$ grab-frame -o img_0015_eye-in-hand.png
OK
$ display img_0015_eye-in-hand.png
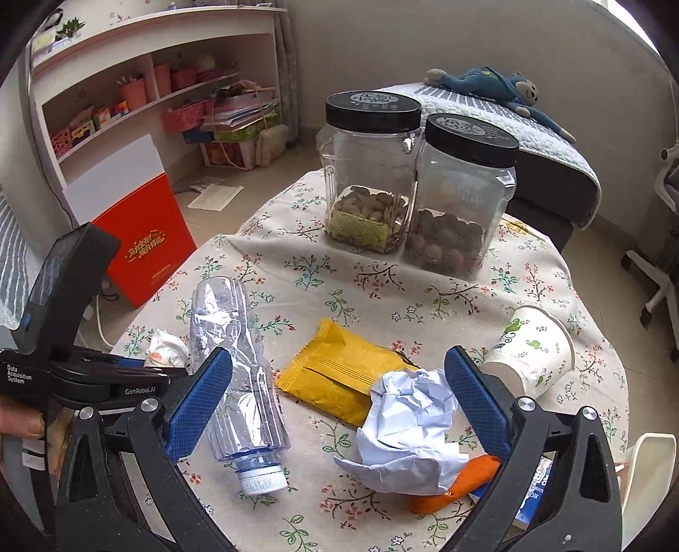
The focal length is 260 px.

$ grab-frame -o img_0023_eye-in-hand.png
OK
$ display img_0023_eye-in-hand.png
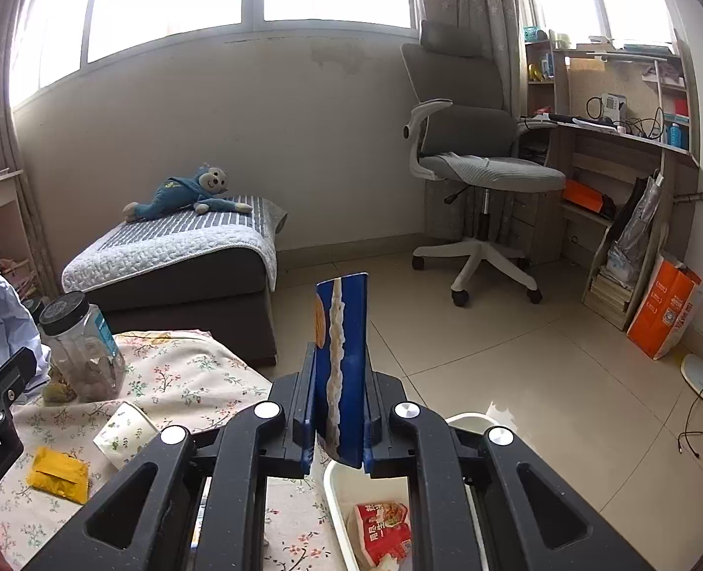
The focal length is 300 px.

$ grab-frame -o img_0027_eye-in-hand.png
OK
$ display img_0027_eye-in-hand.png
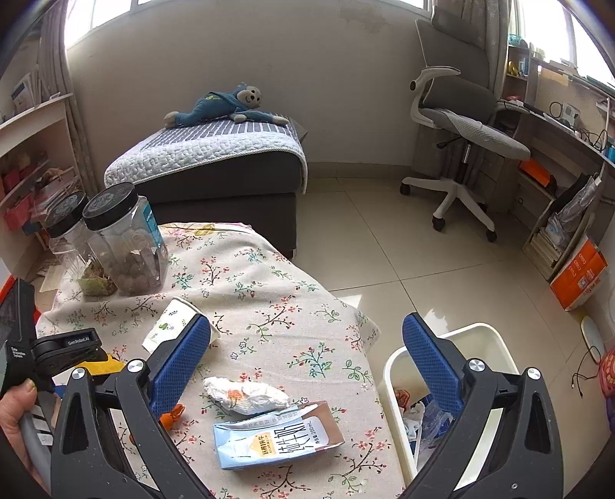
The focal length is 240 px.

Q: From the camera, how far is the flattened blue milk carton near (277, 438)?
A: 6.6 in
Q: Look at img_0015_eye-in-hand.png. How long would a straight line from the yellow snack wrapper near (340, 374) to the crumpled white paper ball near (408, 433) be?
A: 2.8 in
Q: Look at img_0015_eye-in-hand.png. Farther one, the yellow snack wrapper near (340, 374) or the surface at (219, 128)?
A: the surface at (219, 128)
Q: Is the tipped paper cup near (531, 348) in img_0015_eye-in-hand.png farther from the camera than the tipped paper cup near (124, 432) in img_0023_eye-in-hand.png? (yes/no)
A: no
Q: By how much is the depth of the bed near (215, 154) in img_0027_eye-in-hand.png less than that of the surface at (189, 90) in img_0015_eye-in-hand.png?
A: 13.2 in
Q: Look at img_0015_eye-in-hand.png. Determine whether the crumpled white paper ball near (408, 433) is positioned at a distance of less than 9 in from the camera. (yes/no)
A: yes
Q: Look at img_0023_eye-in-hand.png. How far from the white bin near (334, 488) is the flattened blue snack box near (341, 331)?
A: 10.9 in
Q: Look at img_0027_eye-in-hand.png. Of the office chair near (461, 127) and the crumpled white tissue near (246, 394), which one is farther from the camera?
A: the office chair
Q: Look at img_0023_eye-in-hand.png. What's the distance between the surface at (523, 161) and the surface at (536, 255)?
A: 20.0 in
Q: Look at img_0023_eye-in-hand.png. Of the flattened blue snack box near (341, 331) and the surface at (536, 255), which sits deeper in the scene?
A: the surface at (536, 255)
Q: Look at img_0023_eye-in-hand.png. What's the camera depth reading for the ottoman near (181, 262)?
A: 22.2 in
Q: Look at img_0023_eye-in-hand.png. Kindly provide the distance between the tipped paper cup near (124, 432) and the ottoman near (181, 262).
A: 15.6 in
